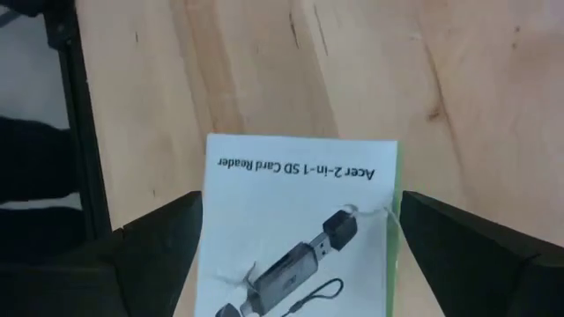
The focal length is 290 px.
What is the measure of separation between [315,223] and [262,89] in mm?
70

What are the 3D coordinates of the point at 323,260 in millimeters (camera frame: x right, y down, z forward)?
(17, 41, 115)

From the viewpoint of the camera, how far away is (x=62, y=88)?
184 mm

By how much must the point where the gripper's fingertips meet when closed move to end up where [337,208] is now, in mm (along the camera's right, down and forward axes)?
(12, 2, 5)

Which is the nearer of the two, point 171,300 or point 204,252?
point 171,300

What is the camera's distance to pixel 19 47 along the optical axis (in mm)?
197

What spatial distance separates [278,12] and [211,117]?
0.062 m

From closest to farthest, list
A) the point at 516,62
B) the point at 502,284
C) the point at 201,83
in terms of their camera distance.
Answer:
the point at 502,284 → the point at 516,62 → the point at 201,83

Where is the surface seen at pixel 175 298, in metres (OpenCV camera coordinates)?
(-0.031, 0.042, 0.085)

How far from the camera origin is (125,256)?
62 mm

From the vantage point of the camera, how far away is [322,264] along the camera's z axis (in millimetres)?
115

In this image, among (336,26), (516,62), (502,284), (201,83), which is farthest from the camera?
(201,83)

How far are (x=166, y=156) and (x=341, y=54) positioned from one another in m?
0.106

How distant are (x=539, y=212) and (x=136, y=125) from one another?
0.636 ft

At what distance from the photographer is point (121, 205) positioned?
16.7cm

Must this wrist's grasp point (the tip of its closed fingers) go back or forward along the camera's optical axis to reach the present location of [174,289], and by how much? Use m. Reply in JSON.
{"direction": "back", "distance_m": 0.025}

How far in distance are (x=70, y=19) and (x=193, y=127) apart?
116mm

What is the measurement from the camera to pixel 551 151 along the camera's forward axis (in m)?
0.107

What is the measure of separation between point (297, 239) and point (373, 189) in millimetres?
36

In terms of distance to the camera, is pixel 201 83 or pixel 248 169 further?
pixel 201 83

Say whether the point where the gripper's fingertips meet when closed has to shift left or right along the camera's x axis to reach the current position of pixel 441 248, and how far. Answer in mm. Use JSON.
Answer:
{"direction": "right", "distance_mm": 37}

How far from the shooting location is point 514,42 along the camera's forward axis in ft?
0.367

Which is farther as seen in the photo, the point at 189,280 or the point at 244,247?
the point at 189,280

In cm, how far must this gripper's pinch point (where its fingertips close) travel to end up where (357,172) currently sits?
2.4

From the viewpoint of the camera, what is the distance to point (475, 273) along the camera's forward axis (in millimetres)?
72

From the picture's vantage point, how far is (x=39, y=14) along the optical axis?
0.611 feet

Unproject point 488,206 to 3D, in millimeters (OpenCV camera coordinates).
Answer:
(81, 19, 112)
